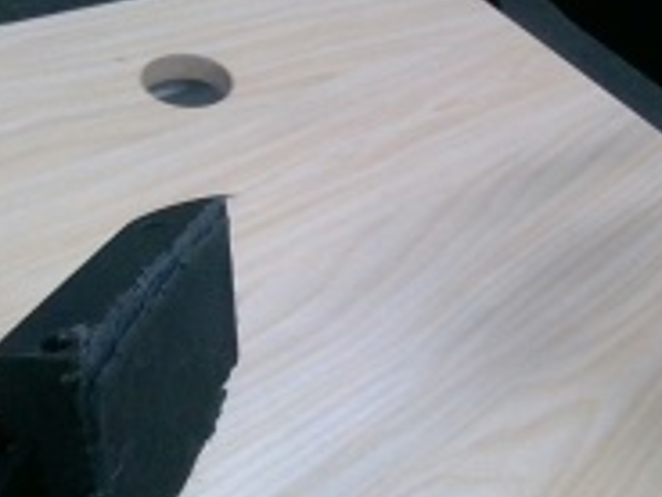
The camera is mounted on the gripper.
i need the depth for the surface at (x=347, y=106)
46 cm
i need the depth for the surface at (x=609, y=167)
47 cm
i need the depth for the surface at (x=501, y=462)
32 cm
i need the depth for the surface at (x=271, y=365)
34 cm
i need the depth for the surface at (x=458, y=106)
48 cm
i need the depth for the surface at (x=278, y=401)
33 cm
